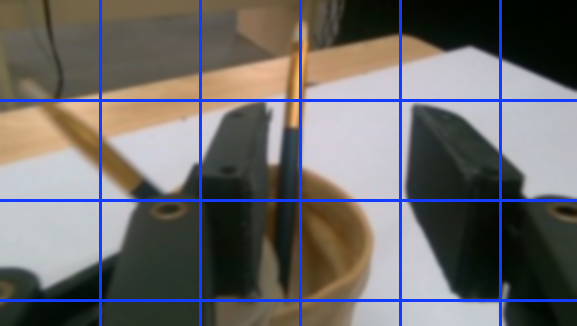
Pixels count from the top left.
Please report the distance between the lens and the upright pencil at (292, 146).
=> 13.9 cm
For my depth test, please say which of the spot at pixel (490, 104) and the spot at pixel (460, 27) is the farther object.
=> the spot at pixel (460, 27)
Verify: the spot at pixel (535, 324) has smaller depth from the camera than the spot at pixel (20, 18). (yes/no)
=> yes
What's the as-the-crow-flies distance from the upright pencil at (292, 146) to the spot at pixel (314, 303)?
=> 4.7 cm
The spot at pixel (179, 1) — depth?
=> 152.1 cm
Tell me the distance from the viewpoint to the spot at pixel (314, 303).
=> 12.4 cm
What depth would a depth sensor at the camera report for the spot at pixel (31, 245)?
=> 22.2 cm
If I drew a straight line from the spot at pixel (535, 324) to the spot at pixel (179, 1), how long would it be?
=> 162.5 cm
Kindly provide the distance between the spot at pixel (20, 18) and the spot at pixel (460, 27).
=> 127.3 cm
